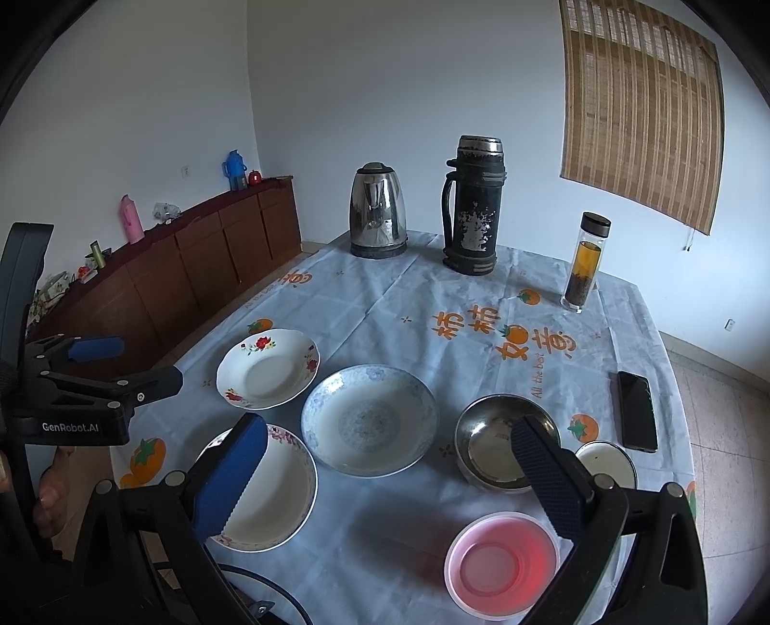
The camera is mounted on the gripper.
nearer to lens (the pink-rimmed plate at [270, 491] / the red-flowered plate at [268, 369]) - The pink-rimmed plate
the pink plastic bowl at [501, 563] distance from viewpoint - 22.9 centimetres
the steel kettle at [379, 210] width - 14.8 centimetres
